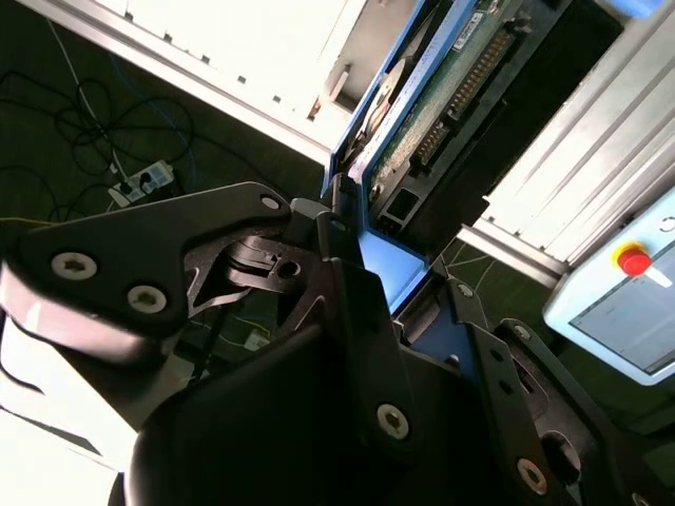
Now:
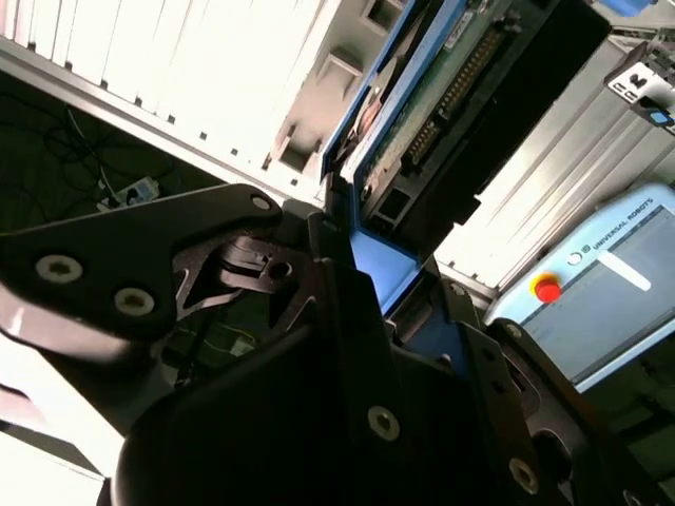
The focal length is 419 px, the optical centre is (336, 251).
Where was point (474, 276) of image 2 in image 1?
[541, 249]
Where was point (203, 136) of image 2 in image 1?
[241, 79]
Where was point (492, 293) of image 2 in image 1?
[561, 268]
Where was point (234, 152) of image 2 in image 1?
[277, 99]
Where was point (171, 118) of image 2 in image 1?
[205, 58]
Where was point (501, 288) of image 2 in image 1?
[572, 262]
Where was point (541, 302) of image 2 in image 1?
[625, 275]
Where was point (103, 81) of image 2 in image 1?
[128, 13]
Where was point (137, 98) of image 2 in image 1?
[166, 34]
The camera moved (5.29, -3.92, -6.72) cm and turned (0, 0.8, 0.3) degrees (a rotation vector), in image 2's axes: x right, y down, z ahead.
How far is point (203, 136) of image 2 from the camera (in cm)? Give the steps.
Same point in image 1: (241, 79)
Lens distortion: small
Corrected for the turn = (241, 79) rotated by (0, -0.8, -0.3) degrees = (234, 79)
Shift in y = 79 - 136 = -57 px
Pixels from centre = 79 - 251 = -172 px
Depth = (focal length * move down - pixels from centre * move ahead) / shift = (419 * (-3.92) - (-172) * (-6.72)) / (-57) = (-1642.48 - 1155.84) / (-57) = -2798.32 / (-57) = 49.1 cm
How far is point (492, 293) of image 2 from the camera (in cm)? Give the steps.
Same point in image 1: (561, 268)
Lens distortion: small
Corrected for the turn = (561, 268) rotated by (0, -0.8, -0.3) degrees = (554, 267)
Shift in x = 554 - 492 = 62 px
Pixels from centre = 554 - 336 = 218 px
Depth = (focal length * move right - pixels from centre * move ahead) / shift = (419 * 5.29 - 218 * (-6.72)) / 62 = (2216.51 - (-1464.96)) / 62 = 3681.47 / 62 = 59.4 cm
